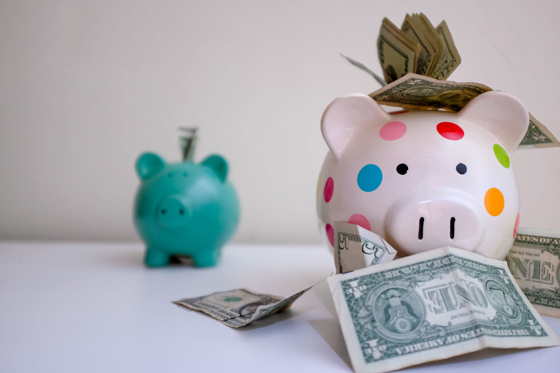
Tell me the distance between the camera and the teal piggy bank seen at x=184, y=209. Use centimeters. about 59.0 centimeters
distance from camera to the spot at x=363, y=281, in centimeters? about 36.1 centimeters
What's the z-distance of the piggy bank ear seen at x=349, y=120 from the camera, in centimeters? about 43.1 centimeters
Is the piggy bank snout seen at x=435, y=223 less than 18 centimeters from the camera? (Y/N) N
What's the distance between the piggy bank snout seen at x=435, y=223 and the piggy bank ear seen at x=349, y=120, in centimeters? about 11.2 centimeters
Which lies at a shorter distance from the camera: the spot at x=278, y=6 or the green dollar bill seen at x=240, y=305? the green dollar bill seen at x=240, y=305
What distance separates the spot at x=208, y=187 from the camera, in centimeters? about 62.5 centimeters
